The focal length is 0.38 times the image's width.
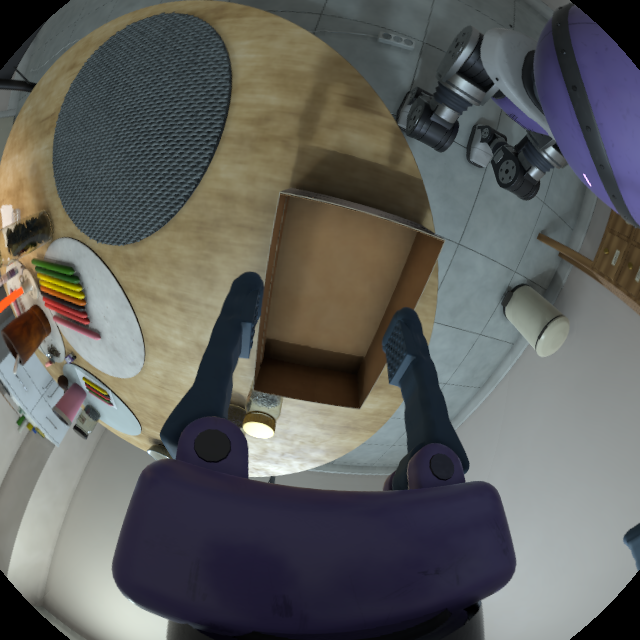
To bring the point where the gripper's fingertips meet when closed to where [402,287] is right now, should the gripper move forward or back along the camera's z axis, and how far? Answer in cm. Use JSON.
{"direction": "forward", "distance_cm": 13.9}

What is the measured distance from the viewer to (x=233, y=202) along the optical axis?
9.58 inches

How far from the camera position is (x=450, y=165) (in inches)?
30.80

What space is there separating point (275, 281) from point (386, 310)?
0.148 meters

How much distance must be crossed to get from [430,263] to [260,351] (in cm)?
23.0

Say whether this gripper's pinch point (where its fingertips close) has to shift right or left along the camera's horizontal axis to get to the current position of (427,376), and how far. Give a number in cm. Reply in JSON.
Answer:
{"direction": "right", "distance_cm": 4.2}

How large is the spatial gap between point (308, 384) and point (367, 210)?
0.246 metres

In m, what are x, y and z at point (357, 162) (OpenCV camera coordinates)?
(0.039, -0.165, 0.218)

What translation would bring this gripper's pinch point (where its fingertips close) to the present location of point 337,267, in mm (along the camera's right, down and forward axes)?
(17, -58, 150)

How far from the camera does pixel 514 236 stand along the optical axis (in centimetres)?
91.7

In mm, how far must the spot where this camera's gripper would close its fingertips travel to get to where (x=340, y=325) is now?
197

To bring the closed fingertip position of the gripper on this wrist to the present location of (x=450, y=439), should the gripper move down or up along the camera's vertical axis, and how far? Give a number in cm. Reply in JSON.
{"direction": "down", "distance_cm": 4.5}

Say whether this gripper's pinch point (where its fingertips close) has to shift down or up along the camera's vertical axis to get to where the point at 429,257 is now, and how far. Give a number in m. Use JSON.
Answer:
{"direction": "up", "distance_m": 0.058}

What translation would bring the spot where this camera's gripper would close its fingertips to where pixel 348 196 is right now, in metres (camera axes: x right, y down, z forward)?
(0.027, -0.129, 0.104)

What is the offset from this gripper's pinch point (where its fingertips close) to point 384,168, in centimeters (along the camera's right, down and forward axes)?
(6.5, -15.7, 8.4)

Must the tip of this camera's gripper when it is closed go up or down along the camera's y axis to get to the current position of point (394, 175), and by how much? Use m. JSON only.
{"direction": "up", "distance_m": 0.152}

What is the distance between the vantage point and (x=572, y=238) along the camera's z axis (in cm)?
83.8

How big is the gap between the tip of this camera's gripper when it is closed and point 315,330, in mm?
202

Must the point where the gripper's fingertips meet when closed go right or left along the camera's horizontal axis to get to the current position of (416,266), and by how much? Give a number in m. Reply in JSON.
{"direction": "right", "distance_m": 0.100}

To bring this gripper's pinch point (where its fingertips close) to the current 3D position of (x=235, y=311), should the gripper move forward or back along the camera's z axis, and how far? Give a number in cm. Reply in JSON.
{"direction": "back", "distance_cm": 3.6}
